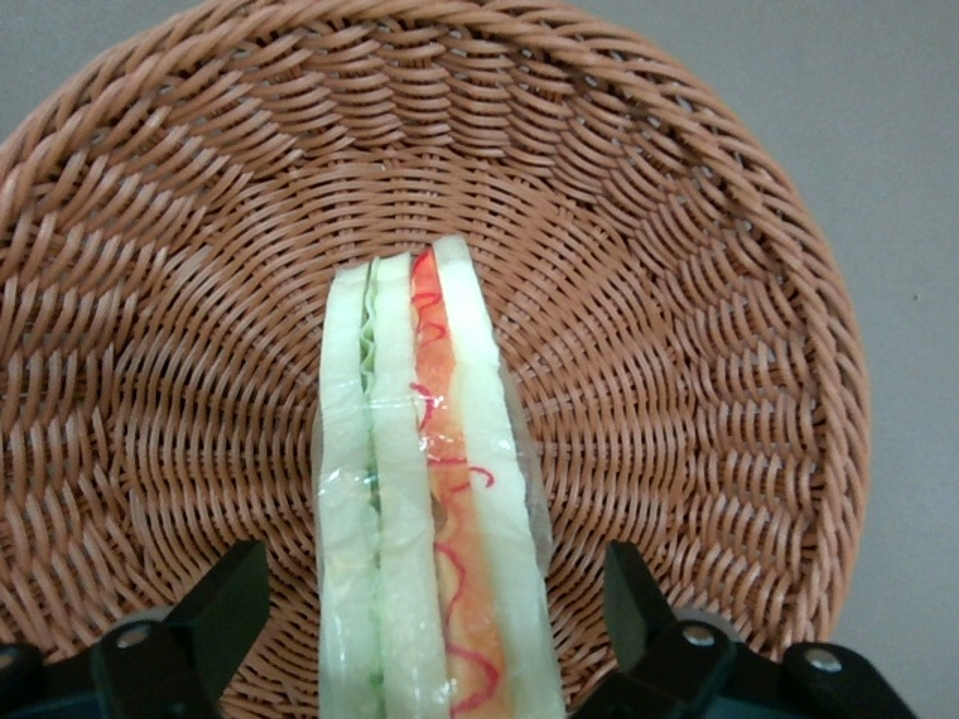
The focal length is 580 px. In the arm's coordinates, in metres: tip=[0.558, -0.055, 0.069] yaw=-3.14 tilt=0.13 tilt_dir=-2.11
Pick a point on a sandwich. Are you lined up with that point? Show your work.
Sandwich: at (432, 496)
Spot straight below the gripper: (440, 553)
Offset right in the picture ≈ -0.001 m
Offset up in the picture ≈ 0.025 m
Picture right, in the arm's axes = (cos(yaw), sin(yaw)) = (cos(-3.14), sin(-3.14)) = (-1.000, -0.002)
Picture up, in the arm's axes = (-sin(yaw), cos(yaw)) = (0.002, -1.000)
Move = offset right × picture right + offset up × picture up = -0.001 × (-1.000, -0.002) + 0.025 × (0.002, -1.000) = (0.001, -0.025) m
Goal = tip + move = (0.558, -0.055) + (0.001, -0.025) = (0.559, -0.080) m
Distance to move = √(0.001² + (-0.025)²) = 0.025 m
Lined up (within 0.02 m)? 0.025 ≥ 0.02, so no
